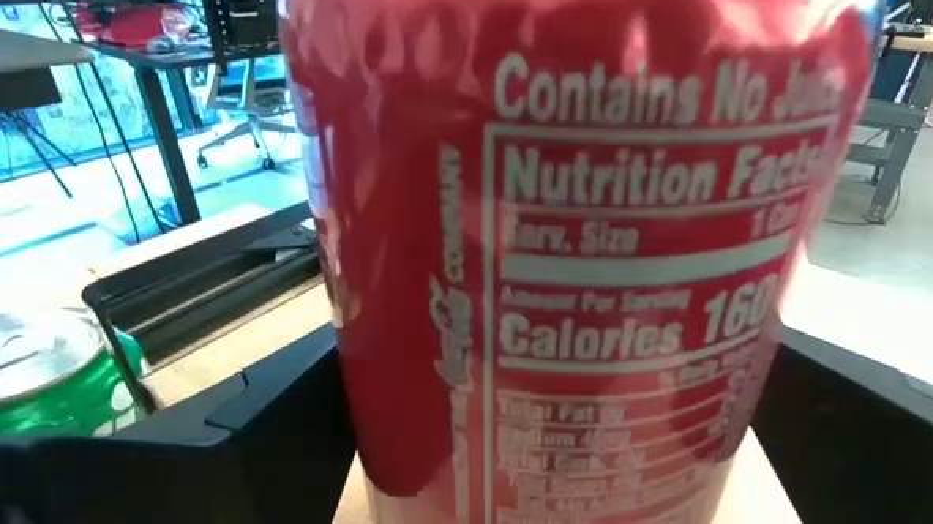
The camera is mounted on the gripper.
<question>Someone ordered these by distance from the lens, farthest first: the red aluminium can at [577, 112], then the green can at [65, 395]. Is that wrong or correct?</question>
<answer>wrong</answer>
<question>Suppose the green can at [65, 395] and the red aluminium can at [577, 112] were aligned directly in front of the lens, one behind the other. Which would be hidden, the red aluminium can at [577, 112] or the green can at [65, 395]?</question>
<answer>the green can</answer>
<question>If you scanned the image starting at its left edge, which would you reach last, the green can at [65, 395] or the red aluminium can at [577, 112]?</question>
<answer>the red aluminium can</answer>
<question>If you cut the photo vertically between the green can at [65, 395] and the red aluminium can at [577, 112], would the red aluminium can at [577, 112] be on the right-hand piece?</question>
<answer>yes</answer>
